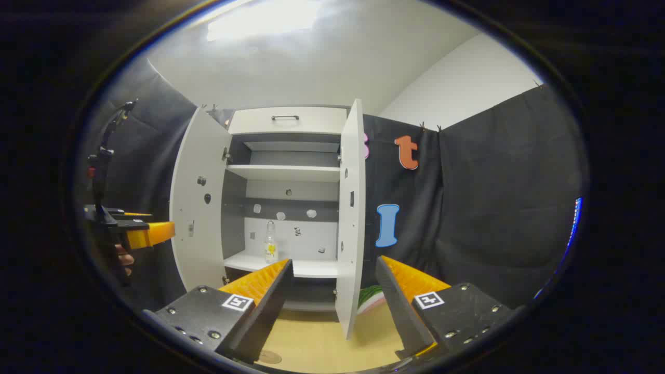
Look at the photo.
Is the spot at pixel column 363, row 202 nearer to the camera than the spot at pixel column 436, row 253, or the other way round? The spot at pixel column 363, row 202.
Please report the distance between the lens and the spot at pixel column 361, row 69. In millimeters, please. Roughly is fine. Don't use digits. One thousand five hundred seventy-six millimetres.
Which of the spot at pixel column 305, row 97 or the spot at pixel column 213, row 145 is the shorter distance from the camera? The spot at pixel column 213, row 145.
